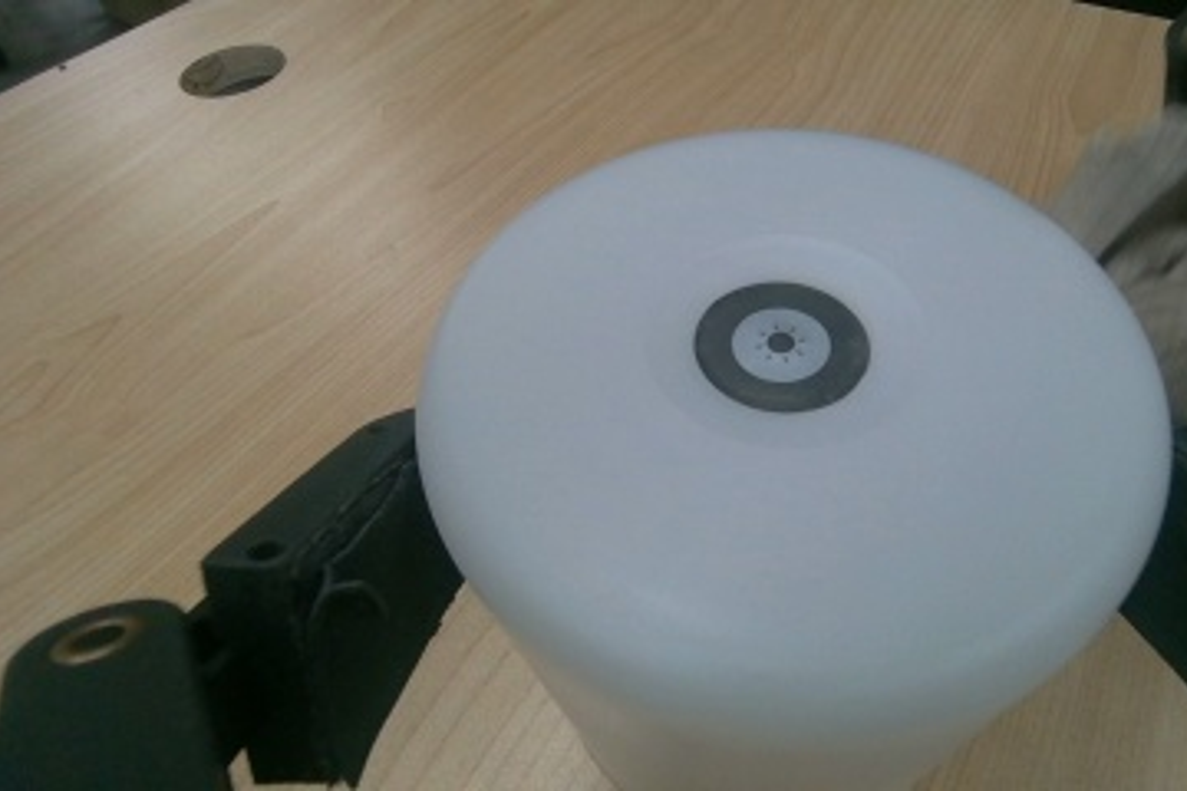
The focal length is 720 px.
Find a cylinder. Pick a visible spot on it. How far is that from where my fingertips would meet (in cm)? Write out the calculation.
Where the fingertips would meet: at (757, 436), depth ≈ 11.2 cm
Cylinder: at (786, 479), depth ≈ 6.0 cm
Ahead = object depth - fingertip depth = 6.0 - 11.2 = -5.2 cm
Right of the fingertips ≈ -0.3 cm
Down from the fingertips ≈ 0.1 cm
Distance = sqrt(ahead^2 + right^2 + down^2) = sqrt((-5.2)^2 + (-0.3)^2 + 0.1^2) = 5.2 cm
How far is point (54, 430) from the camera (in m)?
0.222
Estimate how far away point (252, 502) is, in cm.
20.5
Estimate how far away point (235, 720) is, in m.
0.064
